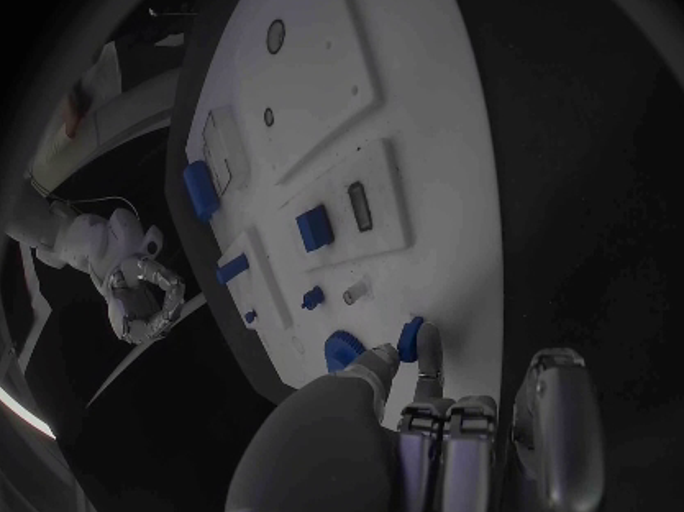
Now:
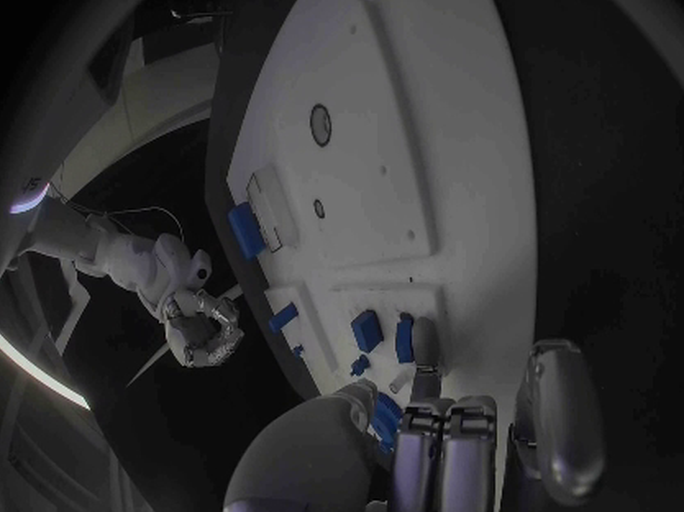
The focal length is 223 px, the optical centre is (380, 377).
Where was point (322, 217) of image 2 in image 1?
[271, 124]
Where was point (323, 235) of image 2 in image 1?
[273, 145]
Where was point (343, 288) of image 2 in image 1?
[291, 199]
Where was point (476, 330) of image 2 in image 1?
[432, 173]
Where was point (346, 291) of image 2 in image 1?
[294, 197]
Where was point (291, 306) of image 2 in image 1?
[241, 257]
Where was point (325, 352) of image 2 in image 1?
[277, 302]
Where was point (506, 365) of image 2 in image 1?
[471, 201]
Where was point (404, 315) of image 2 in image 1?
[352, 187]
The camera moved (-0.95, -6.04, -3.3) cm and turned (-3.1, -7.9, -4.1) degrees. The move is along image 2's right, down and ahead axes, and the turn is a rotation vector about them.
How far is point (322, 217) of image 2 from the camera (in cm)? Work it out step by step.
Match in image 1: (271, 124)
Lens distortion: too large to triangulate
Estimated depth ~ 14.1 cm
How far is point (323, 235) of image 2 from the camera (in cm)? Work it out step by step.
Match in image 1: (273, 145)
Lens distortion: too large to triangulate
Estimated depth ~ 15.0 cm
